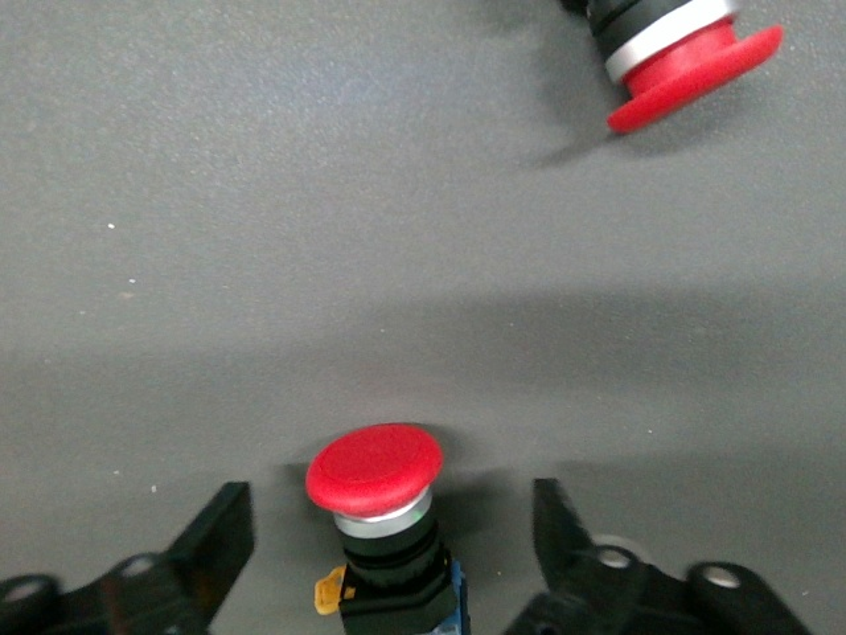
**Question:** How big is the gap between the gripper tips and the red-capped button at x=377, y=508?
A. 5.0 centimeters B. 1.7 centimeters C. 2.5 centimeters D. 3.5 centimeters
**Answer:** D

